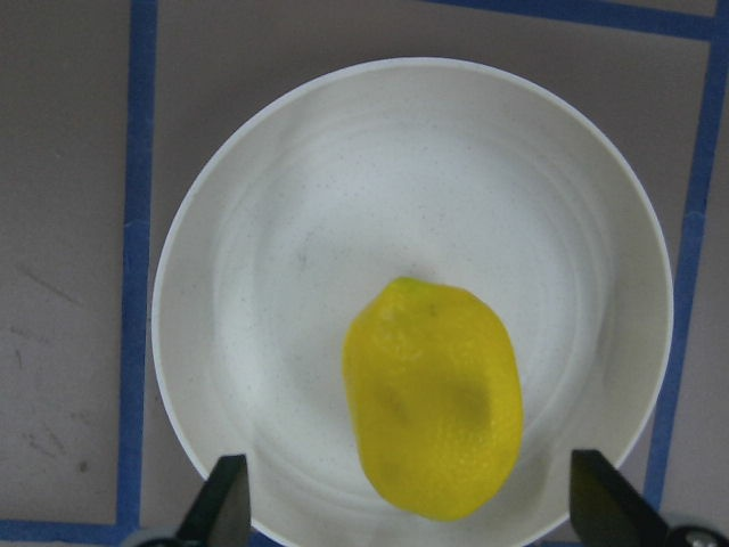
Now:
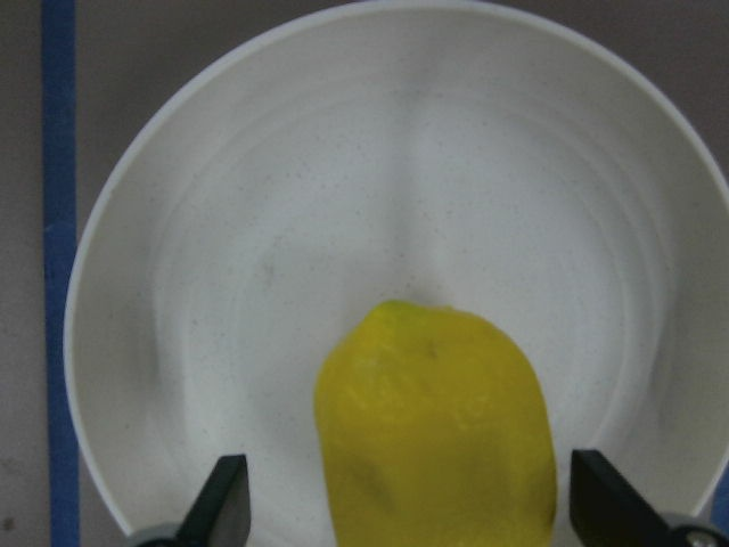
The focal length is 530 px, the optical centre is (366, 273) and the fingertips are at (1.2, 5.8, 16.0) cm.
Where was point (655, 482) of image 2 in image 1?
[601, 426]
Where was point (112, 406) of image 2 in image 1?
[181, 362]
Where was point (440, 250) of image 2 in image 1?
[435, 244]
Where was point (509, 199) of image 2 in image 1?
[488, 206]
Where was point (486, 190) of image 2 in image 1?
[470, 199]
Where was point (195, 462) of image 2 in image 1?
[241, 411]
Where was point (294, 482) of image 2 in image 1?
[318, 430]
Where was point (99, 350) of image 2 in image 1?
[174, 318]
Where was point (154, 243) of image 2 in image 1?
[216, 237]
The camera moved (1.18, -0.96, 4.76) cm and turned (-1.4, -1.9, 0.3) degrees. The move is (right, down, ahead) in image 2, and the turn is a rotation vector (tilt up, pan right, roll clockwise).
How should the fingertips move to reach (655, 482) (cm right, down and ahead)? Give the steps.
Match in image 1: (601, 426)
Lens distortion: small
Corrected for the turn = (601, 426) rotated by (1.4, 1.9, -0.3) degrees = (621, 413)
Shift in y = 413 - 482 = -69 px
Pixels from centre = 413 - 273 = 140 px
Depth = (focal length * move down - pixels from centre * move ahead) / shift = (530 * (-0.96) - 140 * 4.76) / (-69) = (-508.8 - 666.4) / (-69) = -1175.2 / (-69) = 17.0 cm
Right of the camera = (x - centre x) * depth / focal length = (655 - 366) * 17.0 / 530 = 9.3 cm
Down from the camera = (y - centre y) * depth / focal length = (482 - 273) * 17.0 / 530 = 6.7 cm
From the fingertips = (right, down, depth) - fingertips = (9.3, 6.7, 17.0) - (1.2, 5.8, 16.0) = (8.1, 0.9, 1.0) cm
Is that point where the fingertips would close? no
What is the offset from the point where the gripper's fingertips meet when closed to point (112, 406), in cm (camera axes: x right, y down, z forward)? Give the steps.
Match in image 1: (181, 362)
Lens distortion: small
Corrected for the turn = (181, 362) rotated by (1.4, 1.9, -0.3) degrees = (202, 349)
Shift in x = 202 - 112 = 90 px
Pixels from centre = 202 - 366 = -164 px
Depth = (focal length * move right - pixels from centre * move ahead) / shift = (530 * 1.18 - (-164) * 4.76) / 90 = (625.4 - (-780.64)) / 90 = 1406.04 / 90 = 15.6 cm
Right of the camera = (x - centre x) * depth / focal length = (112 - 366) * 15.6 / 530 = -7.5 cm
Down from the camera = (y - centre y) * depth / focal length = (406 - 273) * 15.6 / 530 = 3.9 cm
From the fingertips = (right, down, depth) - fingertips = (-7.5, 3.9, 15.6) - (1.2, 5.8, 16.0) = (-8.7, -1.9, -0.4) cm
Is that point where the fingertips would close? no
